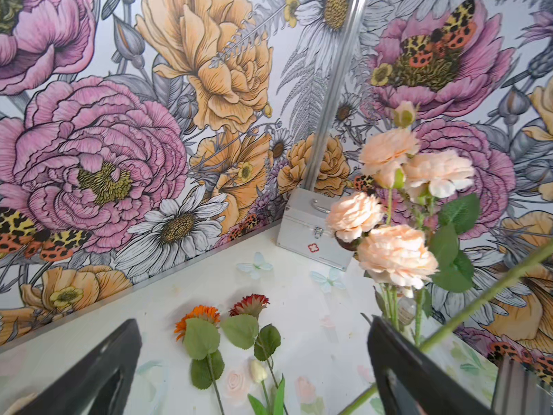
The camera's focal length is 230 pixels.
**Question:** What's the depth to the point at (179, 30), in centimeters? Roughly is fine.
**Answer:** About 42 cm

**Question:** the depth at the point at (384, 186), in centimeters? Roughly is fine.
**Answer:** About 28 cm

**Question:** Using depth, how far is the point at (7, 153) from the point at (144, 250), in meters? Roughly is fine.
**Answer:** About 0.34 m

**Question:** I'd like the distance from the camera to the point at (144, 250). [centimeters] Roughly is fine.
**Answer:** About 60 cm

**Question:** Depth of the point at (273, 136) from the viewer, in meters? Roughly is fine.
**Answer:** About 0.75 m

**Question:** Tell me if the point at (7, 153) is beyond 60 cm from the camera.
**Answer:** No

